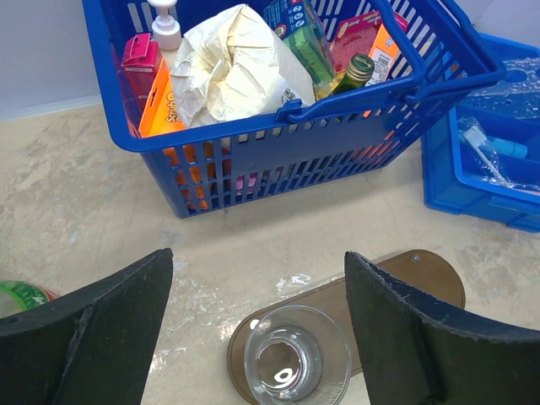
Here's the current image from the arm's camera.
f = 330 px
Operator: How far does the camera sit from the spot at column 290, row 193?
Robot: about 47.2 cm
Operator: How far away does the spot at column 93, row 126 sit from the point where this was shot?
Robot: about 47.4 cm
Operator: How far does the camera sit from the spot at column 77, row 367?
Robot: about 7.5 cm
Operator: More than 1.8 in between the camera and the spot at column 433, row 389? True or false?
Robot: true
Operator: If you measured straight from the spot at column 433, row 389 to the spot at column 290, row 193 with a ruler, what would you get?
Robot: about 40.8 cm
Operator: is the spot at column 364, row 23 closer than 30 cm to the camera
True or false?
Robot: false
